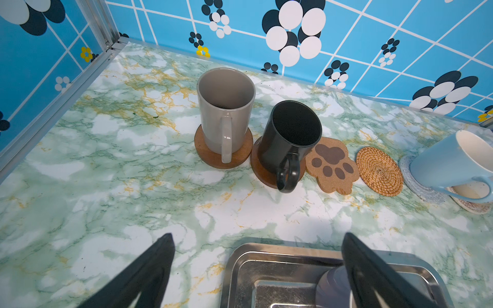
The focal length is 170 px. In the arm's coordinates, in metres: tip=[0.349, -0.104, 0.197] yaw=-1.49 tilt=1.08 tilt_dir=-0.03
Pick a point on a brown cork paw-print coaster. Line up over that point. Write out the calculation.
Brown cork paw-print coaster: at (331, 166)
Where the gripper would land: (229, 259)
Offset right in the picture ≈ 0.196 m
Offset up in the picture ≈ 0.151 m
Picture right, in the arm's axes = (cos(yaw), sin(yaw)) = (cos(-1.49), sin(-1.49)) = (0.081, -0.997)
Picture up, in the arm's axes = (-sin(yaw), cos(yaw)) = (0.997, 0.081)
Move = offset right · picture right + offset up · picture up = 0.196 · (0.081, -0.997) + 0.151 · (0.997, 0.081) = (0.166, -0.183) m
Goal = tip + move = (0.349, -0.104) + (0.166, -0.183) = (0.515, -0.287) m
Distance to move = √(0.166² + (-0.183)²) = 0.247 m
Lined up before the move (within 0.02 m)? 0.247 ≥ 0.02, so no
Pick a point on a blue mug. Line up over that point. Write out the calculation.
Blue mug: at (456, 162)
Where the gripper would land: (229, 259)
Offset right in the picture ≈ 0.383 m
Offset up in the picture ≈ 0.131 m
Picture right, in the arm's axes = (cos(yaw), sin(yaw)) = (cos(-1.49), sin(-1.49)) = (0.081, -0.997)
Picture up, in the arm's axes = (-sin(yaw), cos(yaw)) = (0.997, 0.081)
Move = offset right · picture right + offset up · picture up = 0.383 · (0.081, -0.997) + 0.131 · (0.997, 0.081) = (0.162, -0.371) m
Goal = tip + move = (0.349, -0.104) + (0.162, -0.371) = (0.511, -0.475) m
Distance to move = √(0.162² + (-0.371)²) = 0.405 m
Lined up before the move (within 0.02 m)? 0.405 ≥ 0.02, so no
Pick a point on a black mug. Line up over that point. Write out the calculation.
Black mug: at (290, 130)
Where the gripper would land: (229, 259)
Offset right in the picture ≈ 0.092 m
Offset up in the picture ≈ 0.186 m
Picture right, in the arm's axes = (cos(yaw), sin(yaw)) = (cos(-1.49), sin(-1.49)) = (0.081, -0.997)
Picture up, in the arm's axes = (-sin(yaw), cos(yaw)) = (0.997, 0.081)
Move = offset right · picture right + offset up · picture up = 0.092 · (0.081, -0.997) + 0.186 · (0.997, 0.081) = (0.193, -0.077) m
Goal = tip + move = (0.349, -0.104) + (0.193, -0.077) = (0.542, -0.181) m
Distance to move = √(0.193² + (-0.077)²) = 0.208 m
Lined up before the move (within 0.02 m)? 0.208 ≥ 0.02, so no
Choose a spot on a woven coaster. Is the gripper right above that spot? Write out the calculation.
Woven coaster: at (380, 173)
Where the gripper would land: (229, 259)
Offset right in the picture ≈ 0.312 m
Offset up in the picture ≈ 0.144 m
Picture right, in the arm's axes = (cos(yaw), sin(yaw)) = (cos(-1.49), sin(-1.49)) = (0.081, -0.997)
Picture up, in the arm's axes = (-sin(yaw), cos(yaw)) = (0.997, 0.081)
Move = offset right · picture right + offset up · picture up = 0.312 · (0.081, -0.997) + 0.144 · (0.997, 0.081) = (0.169, -0.299) m
Goal = tip + move = (0.349, -0.104) + (0.169, -0.299) = (0.518, -0.403) m
Distance to move = √(0.169² + (-0.299)²) = 0.343 m
Lined up (within 0.02 m)? 0.343 ≥ 0.02, so no
